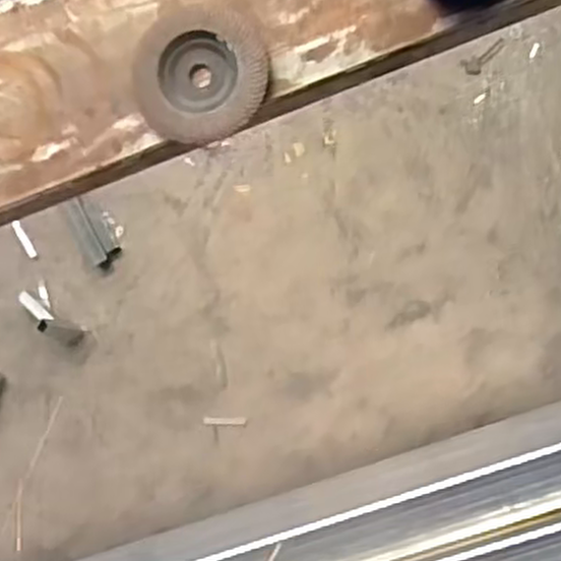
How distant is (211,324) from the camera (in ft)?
4.12

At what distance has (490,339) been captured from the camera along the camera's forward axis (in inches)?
46.85

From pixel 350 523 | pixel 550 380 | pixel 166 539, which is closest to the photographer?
pixel 350 523

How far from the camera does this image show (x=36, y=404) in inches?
50.64

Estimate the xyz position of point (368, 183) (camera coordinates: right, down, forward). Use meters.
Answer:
(0.133, -0.148, 1.213)

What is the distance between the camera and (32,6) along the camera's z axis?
0.58 metres

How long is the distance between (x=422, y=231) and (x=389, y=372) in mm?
218

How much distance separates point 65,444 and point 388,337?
0.54 meters

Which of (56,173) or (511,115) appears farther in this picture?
(511,115)

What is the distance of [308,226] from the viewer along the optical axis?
1.23 m

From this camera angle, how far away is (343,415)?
1212 millimetres

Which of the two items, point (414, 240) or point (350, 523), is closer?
point (350, 523)

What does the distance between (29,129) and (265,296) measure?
69.0 centimetres

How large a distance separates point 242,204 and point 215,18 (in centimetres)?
69.7

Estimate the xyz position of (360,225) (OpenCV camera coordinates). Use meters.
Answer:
(0.121, -0.084, 1.214)

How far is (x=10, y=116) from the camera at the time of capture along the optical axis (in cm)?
58.3

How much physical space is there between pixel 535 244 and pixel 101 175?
2.578ft

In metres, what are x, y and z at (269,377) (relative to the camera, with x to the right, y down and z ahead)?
(-0.016, 0.148, 1.233)

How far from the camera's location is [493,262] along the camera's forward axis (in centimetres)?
119.3

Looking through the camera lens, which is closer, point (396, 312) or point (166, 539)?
point (166, 539)

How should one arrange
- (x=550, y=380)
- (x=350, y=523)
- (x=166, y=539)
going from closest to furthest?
(x=350, y=523), (x=166, y=539), (x=550, y=380)

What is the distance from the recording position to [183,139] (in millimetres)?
557

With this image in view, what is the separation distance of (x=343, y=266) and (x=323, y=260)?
31mm
